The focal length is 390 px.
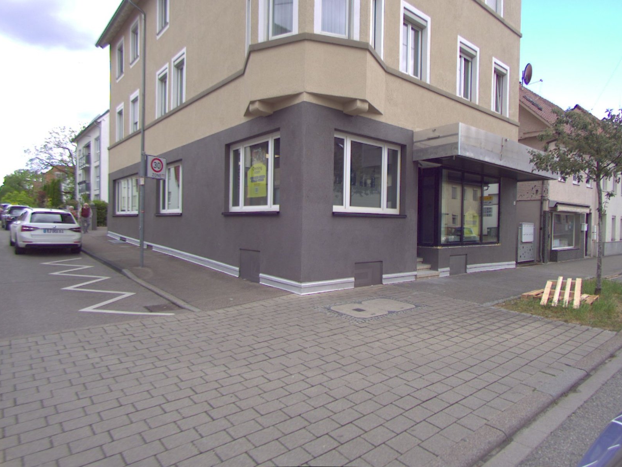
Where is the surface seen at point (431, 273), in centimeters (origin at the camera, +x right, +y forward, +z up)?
(316, 1012, -101)

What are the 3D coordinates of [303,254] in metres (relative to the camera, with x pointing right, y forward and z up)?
(-0.14, 7.47, -0.39)

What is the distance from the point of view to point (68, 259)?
461 inches

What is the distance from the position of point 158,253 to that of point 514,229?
12279mm

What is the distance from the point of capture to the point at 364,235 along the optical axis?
8492mm

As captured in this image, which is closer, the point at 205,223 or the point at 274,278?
the point at 274,278

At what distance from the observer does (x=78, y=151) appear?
47895 mm

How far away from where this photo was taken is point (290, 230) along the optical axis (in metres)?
7.73

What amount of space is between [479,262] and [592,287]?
3.59 metres

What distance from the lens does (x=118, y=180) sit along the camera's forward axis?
19146 millimetres

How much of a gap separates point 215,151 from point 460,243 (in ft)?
23.8

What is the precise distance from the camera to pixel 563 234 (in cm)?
1894

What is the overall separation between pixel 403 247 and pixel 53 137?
58.0 meters

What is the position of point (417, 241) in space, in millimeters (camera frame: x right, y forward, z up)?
(3026, 10941, -222)

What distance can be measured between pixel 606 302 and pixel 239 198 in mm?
7856

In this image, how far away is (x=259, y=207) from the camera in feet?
29.2

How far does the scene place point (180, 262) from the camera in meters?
11.0

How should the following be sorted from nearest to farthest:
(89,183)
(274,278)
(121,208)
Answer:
(274,278) < (121,208) < (89,183)

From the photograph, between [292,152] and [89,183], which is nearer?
[292,152]

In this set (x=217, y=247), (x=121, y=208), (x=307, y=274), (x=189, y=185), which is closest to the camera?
(x=307, y=274)

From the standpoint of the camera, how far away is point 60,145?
174ft

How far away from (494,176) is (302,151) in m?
8.38

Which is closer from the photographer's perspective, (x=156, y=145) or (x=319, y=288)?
(x=319, y=288)
